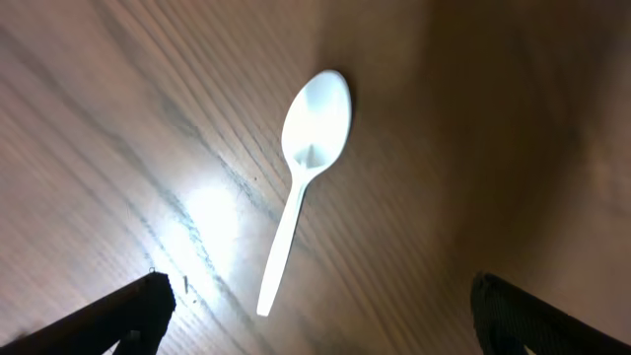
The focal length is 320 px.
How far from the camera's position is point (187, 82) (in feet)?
0.641

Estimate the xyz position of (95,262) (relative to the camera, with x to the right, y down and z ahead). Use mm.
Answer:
(-152, 57, 216)

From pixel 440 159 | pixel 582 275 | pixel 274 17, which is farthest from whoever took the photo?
pixel 582 275

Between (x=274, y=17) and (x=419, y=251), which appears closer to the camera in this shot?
(x=274, y=17)

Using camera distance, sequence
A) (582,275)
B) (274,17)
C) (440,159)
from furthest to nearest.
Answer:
(582,275) → (440,159) → (274,17)

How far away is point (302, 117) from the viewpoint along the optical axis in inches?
7.66

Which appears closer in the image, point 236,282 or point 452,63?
point 452,63

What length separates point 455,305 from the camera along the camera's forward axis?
23.2 cm

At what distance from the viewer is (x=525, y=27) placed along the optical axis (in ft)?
0.645

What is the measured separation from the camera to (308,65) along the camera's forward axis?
0.196 meters

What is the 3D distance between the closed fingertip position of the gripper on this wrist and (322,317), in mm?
150

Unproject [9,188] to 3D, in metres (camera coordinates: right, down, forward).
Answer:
(-0.199, 0.007, 0.204)

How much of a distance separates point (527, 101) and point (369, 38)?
0.111 metres

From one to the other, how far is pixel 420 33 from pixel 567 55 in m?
0.096

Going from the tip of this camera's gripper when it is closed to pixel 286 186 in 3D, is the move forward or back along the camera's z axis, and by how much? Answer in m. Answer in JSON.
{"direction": "forward", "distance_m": 0.115}

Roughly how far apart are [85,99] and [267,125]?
0.370 feet

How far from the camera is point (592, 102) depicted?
207mm

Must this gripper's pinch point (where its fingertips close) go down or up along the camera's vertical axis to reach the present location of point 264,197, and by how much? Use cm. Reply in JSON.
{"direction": "up", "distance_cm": 2.1}

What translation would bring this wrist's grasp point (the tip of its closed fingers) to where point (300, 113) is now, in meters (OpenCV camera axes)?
(-0.010, -0.073, 0.098)

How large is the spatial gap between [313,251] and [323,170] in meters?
0.058

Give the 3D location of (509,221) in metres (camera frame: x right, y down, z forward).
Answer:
(0.133, 0.030, 0.220)

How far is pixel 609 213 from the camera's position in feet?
0.729

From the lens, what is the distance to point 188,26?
0.189 meters

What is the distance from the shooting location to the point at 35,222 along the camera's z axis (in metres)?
0.209

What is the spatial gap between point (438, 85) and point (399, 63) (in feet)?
0.093

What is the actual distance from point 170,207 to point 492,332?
0.192 m

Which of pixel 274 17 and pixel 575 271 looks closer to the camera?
pixel 274 17
